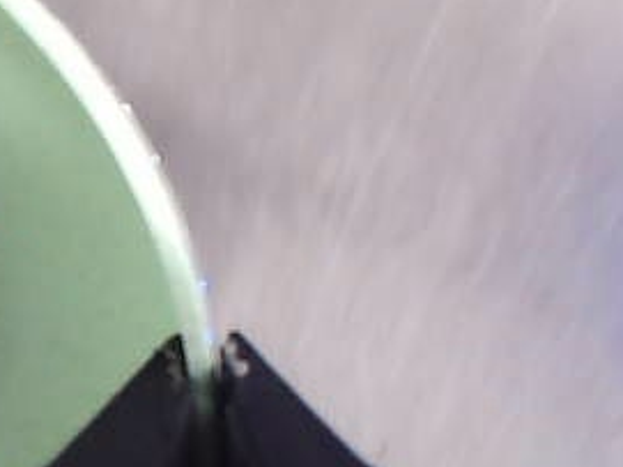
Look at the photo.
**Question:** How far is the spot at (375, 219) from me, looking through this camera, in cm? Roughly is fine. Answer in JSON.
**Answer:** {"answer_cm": 35}

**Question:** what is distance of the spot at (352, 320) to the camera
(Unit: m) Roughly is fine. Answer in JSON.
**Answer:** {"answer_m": 0.35}

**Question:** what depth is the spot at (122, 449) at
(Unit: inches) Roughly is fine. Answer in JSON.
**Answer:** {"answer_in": 4}

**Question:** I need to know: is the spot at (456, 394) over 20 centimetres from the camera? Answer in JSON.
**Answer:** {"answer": true}

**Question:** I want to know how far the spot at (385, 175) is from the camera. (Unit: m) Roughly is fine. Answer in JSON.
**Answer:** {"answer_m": 0.35}

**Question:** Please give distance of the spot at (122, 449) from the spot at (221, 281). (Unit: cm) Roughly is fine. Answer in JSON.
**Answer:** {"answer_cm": 25}

